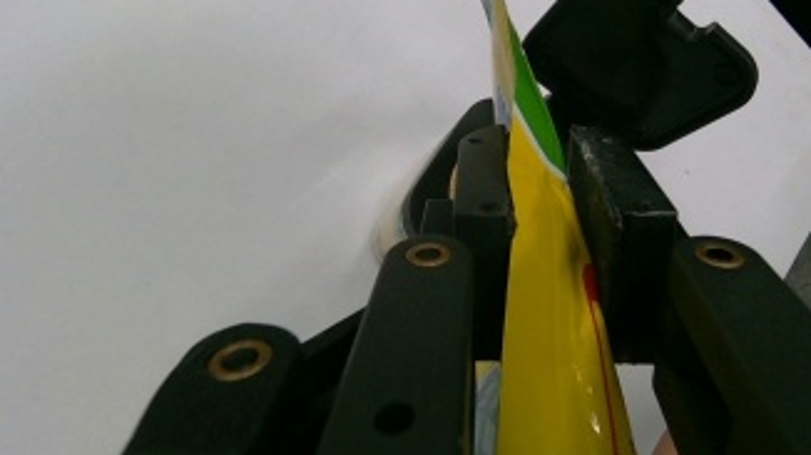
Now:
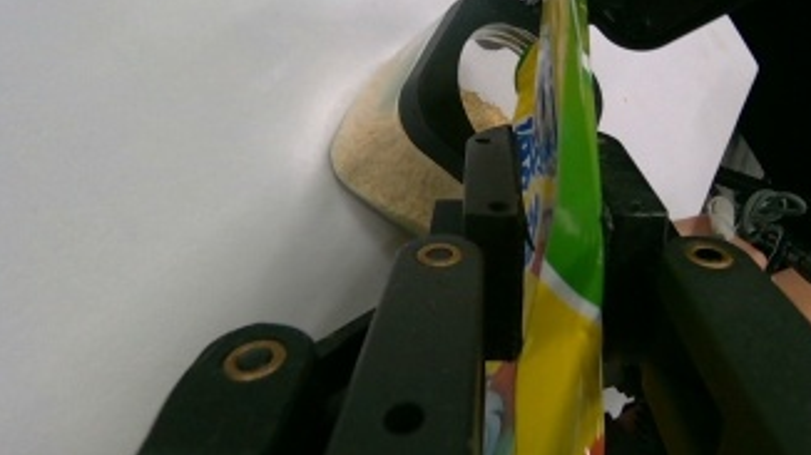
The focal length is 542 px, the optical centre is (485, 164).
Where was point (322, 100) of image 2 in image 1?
[371, 189]
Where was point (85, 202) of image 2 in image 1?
[182, 277]
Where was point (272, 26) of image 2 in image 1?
[334, 128]
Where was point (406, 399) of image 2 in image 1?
on the gripper
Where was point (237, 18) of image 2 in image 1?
[306, 125]
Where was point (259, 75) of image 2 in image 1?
[320, 171]
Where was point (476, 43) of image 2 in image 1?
hidden
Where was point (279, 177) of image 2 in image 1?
[330, 257]
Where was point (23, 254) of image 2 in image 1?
[138, 316]
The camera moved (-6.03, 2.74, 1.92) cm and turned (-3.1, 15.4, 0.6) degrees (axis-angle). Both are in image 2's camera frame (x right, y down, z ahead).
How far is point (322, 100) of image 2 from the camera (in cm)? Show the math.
Match in image 1: (371, 189)
Lens distortion: small
Without the rotation = (371, 189) rotated by (3.1, -15.4, -0.6) degrees = (206, 163)
Disparity in x = 206 − 322 = -116 px
Pixels from centre = 206 − 485 = -279 px
Depth = (focal length × move right − pixels from centre × move ahead) ÷ disparity = (542 × (-6.03) − (-279) × 1.92) ÷ (-116) = (-3268.26 − (-535.68)) ÷ (-116) = -2732.58 ÷ (-116) = 23.6 cm
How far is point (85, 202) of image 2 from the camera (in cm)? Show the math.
Match in image 1: (182, 277)
Lens distortion: small
Without the rotation = (182, 277) rotated by (3.1, -15.4, -0.6) degrees = (-43, 273)
Disparity in x = -43 − 85 = -128 px
Pixels from centre = -43 − 485 = -528 px
Depth = (focal length × move right − pixels from centre × move ahead) ÷ disparity = (542 × (-6.03) − (-528) × 1.92) ÷ (-128) = (-3268.26 − (-1013.76)) ÷ (-128) = -2254.5 ÷ (-128) = 17.6 cm
